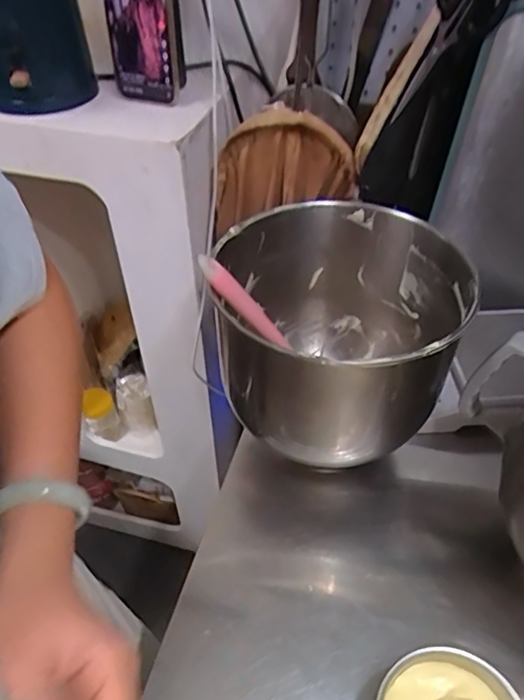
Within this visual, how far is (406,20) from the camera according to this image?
2.490 ft

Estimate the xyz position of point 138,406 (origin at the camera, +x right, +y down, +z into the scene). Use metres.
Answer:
(-0.259, 0.120, 1.162)

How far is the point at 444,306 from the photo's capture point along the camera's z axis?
22.05 inches

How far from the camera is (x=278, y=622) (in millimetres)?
459

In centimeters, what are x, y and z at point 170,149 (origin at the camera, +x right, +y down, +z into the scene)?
(-10.4, -22.5, 66.5)

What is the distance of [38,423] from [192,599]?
0.221 metres

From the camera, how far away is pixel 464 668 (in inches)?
16.01

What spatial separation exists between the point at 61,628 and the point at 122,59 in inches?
26.26

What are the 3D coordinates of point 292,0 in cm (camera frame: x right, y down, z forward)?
(4.0, -44.5, 77.3)

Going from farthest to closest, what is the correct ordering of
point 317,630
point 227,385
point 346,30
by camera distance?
point 346,30, point 227,385, point 317,630

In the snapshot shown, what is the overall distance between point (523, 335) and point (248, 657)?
34.7 cm

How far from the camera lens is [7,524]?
317mm

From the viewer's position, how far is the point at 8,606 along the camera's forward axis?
0.904 feet

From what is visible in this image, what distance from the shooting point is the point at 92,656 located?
26.3 cm

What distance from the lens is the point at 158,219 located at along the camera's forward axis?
72.4 cm

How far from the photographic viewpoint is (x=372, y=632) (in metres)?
0.456

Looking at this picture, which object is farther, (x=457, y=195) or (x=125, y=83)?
(x=125, y=83)

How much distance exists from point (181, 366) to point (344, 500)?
38.1 cm

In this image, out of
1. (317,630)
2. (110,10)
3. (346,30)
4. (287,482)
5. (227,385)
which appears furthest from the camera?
(346,30)

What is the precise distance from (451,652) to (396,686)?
0.051 m

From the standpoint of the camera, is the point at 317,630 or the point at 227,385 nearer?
the point at 317,630

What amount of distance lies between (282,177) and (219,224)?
0.364 feet

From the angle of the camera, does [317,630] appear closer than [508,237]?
Yes
